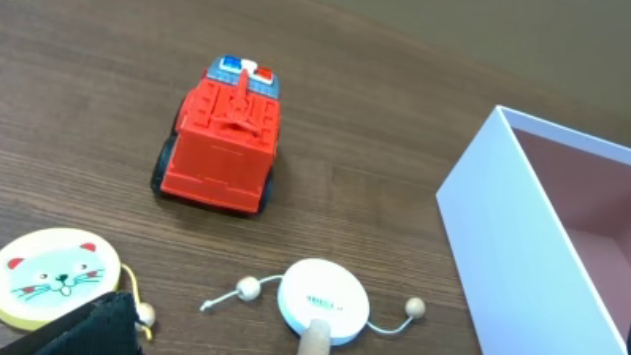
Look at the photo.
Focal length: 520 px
Operator: In this image, is the red truck at pixel (217, 152) narrower than 3 cm? Return a boolean.
Robot: False
Operator: What is the longest dimension of the red truck at pixel (217, 152) in cm?
Robot: 8.5
Operator: Estimate depth: the red truck at pixel (217, 152). (Unit: cm)
Robot: 25.0
